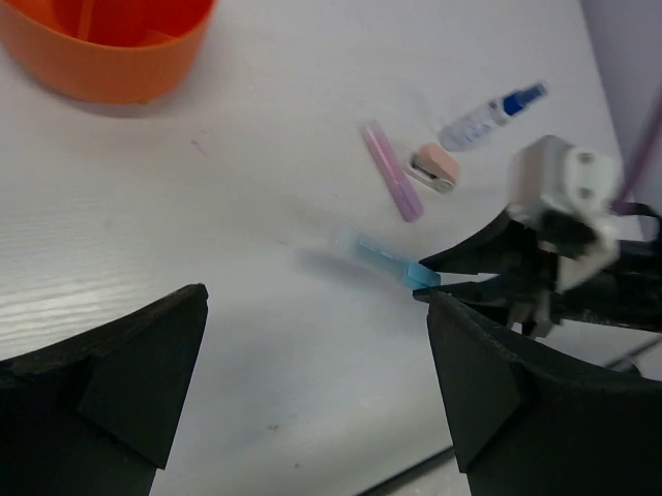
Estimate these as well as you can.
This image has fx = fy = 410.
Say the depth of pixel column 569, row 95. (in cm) 64.9
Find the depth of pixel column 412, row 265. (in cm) 34.7
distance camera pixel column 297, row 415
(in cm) 35.5
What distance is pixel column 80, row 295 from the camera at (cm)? 29.6
